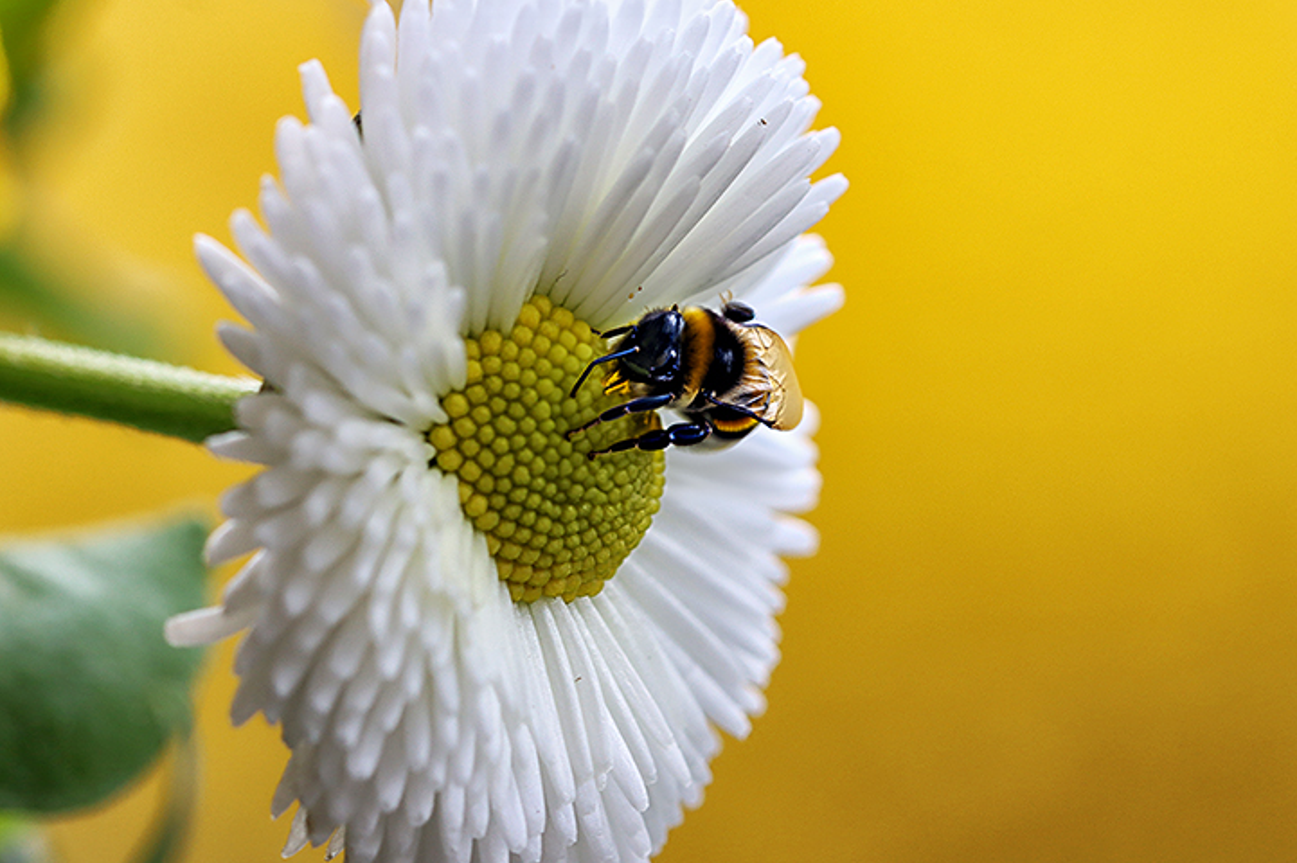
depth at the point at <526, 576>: 10.2 cm
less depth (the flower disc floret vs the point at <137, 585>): the flower disc floret
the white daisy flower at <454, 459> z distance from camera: 9.8 cm
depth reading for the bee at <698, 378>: 10.4 cm
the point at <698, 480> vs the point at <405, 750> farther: the point at <698, 480>
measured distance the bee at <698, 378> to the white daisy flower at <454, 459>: 1.3 cm
